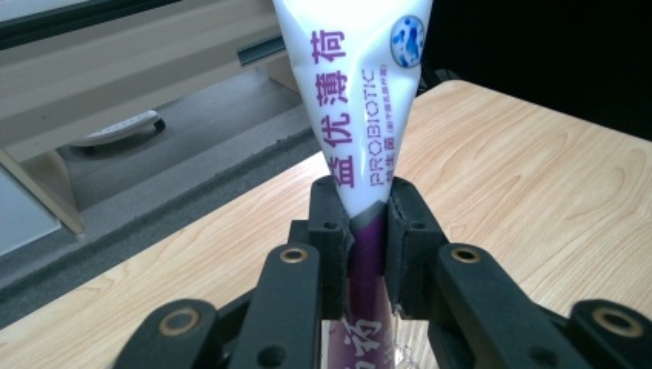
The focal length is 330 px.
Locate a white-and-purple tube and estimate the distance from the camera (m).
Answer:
[354,108], 0.081 m

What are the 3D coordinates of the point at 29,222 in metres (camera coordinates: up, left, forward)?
(-0.124, 0.982, 1.097)

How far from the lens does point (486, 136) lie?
38.7 centimetres

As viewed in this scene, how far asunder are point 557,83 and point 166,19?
1.32 meters

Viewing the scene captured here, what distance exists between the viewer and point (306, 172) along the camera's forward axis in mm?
377

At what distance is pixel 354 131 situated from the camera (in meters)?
0.08

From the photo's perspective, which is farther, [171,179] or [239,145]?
[239,145]

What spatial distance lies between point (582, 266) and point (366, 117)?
10.53 inches

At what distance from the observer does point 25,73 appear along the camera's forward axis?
93.0 cm

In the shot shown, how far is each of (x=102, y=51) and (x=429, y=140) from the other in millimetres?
1082

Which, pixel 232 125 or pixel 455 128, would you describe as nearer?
pixel 455 128

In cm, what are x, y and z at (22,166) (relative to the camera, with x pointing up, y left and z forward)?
(5.6, 95.1, 103.6)

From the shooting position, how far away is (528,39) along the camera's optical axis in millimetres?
1123

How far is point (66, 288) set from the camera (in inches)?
41.88

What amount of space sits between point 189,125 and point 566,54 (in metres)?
1.62

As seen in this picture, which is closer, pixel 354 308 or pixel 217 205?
pixel 354 308

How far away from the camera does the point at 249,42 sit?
1296 millimetres

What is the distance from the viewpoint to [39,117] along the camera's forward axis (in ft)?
3.27
